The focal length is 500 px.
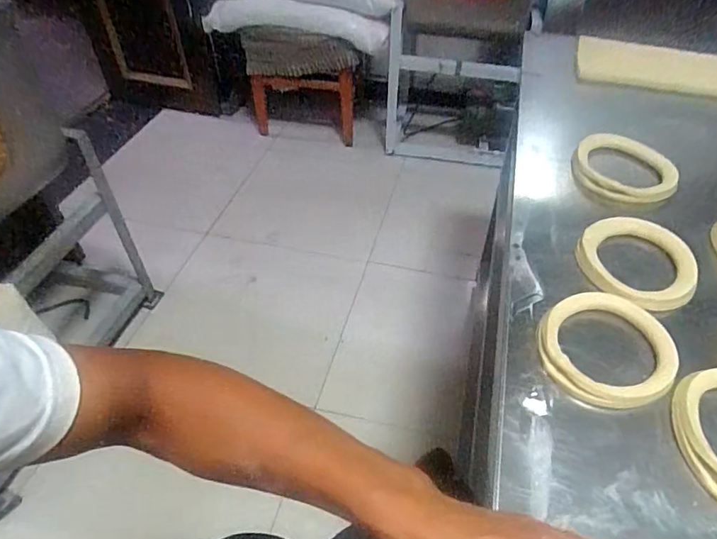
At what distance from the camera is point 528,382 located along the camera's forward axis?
46.3 centimetres

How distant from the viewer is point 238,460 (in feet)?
1.161

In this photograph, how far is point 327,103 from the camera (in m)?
2.364

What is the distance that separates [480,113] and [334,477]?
2124 mm

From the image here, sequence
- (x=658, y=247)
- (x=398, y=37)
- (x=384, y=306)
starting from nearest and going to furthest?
(x=658, y=247), (x=384, y=306), (x=398, y=37)

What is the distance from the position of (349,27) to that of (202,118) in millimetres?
985

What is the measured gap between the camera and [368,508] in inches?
12.51

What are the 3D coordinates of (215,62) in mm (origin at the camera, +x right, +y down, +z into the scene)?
(-661, -965, 2468)

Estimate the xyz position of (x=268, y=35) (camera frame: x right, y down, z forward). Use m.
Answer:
(-0.369, -0.975, 2.201)

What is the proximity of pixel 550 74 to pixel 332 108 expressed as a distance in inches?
58.43

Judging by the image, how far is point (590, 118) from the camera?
38.77 inches

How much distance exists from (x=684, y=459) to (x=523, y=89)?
801mm

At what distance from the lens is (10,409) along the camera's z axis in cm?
27.6

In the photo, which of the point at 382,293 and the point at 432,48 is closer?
the point at 382,293

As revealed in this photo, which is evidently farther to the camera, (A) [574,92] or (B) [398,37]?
(B) [398,37]

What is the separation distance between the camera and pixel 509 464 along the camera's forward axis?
0.407 metres

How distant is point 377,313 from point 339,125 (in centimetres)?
123.4

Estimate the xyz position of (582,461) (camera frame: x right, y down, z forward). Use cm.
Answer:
(19.4, 16.6, 40.8)

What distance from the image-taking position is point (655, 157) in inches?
29.77

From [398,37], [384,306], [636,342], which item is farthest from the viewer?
[398,37]

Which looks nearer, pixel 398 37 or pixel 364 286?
pixel 364 286

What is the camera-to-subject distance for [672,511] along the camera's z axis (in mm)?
377

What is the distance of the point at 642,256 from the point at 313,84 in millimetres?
1993
